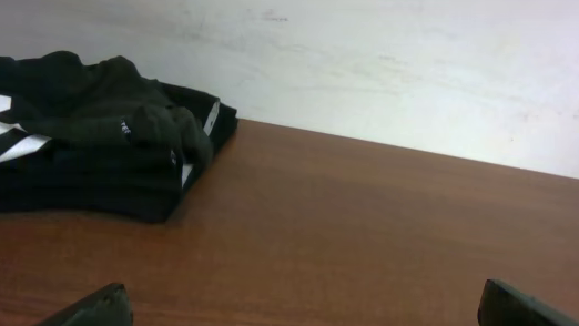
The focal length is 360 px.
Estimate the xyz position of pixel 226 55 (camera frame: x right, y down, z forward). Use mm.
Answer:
(-98, -169, 579)

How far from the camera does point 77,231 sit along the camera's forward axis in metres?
0.34

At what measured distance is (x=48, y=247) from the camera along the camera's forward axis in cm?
31.3

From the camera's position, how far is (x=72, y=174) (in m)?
0.34

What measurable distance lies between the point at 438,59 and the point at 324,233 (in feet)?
1.19

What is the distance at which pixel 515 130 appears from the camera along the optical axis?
2.029 ft

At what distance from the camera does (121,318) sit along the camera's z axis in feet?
0.30

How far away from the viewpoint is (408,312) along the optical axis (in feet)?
1.03

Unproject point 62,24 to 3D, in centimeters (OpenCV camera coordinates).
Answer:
(-34.4, -20.9, 56.8)

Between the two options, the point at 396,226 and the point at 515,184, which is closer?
the point at 396,226

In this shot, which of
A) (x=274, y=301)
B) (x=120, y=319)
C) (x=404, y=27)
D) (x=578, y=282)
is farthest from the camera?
(x=404, y=27)

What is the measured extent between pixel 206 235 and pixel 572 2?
0.62 meters

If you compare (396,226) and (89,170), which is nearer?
(89,170)

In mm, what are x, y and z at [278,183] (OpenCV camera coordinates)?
(-13, 27, 465)

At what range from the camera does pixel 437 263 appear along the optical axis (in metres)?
0.38

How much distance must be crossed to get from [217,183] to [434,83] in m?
0.39

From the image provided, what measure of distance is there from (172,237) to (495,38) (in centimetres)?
54.8

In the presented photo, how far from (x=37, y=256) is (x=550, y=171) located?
2.589 feet

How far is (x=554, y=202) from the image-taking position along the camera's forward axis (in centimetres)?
55.3

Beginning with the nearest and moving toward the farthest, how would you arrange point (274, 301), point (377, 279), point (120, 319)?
point (120, 319) → point (274, 301) → point (377, 279)

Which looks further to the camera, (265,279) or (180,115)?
(180,115)

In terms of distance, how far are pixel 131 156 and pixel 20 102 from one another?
131mm

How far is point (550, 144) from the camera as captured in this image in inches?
24.74
